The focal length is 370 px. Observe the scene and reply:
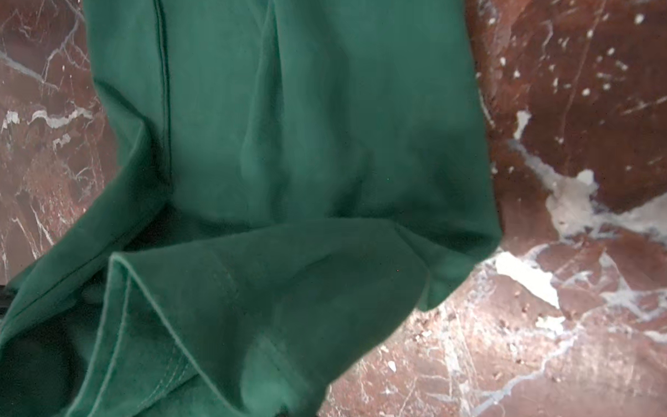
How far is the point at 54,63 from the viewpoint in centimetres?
31.6

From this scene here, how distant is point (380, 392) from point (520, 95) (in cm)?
15.1

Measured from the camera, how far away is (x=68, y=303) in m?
0.18

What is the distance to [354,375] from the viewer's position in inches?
8.36

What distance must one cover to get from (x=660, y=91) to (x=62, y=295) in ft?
0.85

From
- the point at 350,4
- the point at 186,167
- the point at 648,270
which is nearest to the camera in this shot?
the point at 648,270

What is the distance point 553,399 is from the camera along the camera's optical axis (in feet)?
0.55

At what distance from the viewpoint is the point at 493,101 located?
6.36 inches

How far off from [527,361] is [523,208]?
6.2 centimetres

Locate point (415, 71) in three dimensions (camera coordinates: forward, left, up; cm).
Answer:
(16.7, -3.4, 5.5)

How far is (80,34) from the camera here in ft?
0.95

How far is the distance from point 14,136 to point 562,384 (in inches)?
20.18

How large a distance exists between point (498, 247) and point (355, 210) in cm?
6.4

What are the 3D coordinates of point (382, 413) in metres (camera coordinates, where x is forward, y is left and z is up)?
(0.207, -0.025, -0.105)

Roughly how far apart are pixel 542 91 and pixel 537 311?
0.08 m

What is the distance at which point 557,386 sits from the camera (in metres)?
0.17

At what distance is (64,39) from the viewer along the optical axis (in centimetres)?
30.3

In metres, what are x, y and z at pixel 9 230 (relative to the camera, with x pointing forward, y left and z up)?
(0.422, 0.404, -0.025)

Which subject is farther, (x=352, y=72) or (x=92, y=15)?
(x=92, y=15)

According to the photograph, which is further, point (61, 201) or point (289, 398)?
point (61, 201)

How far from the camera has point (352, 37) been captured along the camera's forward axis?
17.4 cm

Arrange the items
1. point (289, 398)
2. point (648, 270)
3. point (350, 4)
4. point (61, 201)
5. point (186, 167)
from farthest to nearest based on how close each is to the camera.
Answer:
point (61, 201), point (186, 167), point (350, 4), point (648, 270), point (289, 398)
